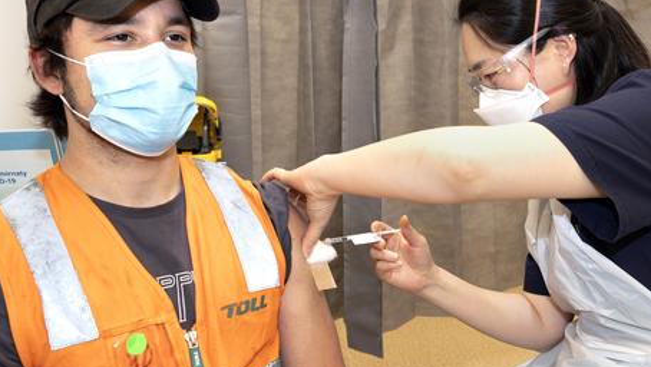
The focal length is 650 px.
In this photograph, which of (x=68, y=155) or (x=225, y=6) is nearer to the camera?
(x=68, y=155)

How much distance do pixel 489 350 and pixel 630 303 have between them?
60.6 inches

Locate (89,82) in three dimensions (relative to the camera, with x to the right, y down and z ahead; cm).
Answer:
(-40, -17, 112)

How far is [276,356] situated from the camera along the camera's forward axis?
120 centimetres

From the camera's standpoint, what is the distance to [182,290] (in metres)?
1.11

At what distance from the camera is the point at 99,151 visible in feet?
3.77

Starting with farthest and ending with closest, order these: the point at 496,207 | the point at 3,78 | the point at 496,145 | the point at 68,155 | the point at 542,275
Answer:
the point at 496,207
the point at 3,78
the point at 542,275
the point at 68,155
the point at 496,145

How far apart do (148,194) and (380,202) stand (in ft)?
3.79

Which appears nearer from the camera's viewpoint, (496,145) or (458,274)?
(496,145)

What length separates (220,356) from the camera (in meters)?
1.09

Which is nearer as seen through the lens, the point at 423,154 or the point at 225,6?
the point at 423,154

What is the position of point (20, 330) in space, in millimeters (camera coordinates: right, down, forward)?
(-445, 214, 972)

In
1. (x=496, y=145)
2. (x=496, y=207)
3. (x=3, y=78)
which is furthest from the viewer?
(x=496, y=207)

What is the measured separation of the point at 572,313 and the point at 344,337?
1.26 m

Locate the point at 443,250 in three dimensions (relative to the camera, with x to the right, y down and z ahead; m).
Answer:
(0.45, 0.25, 2.43)

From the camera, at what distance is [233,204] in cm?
122

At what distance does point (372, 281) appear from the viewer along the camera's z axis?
232cm

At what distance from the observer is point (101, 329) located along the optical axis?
3.29 ft

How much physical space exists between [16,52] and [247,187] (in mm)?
1010

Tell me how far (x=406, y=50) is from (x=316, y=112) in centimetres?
40

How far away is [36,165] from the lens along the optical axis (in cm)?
143

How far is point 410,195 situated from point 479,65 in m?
0.43

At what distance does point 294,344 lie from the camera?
4.15 ft
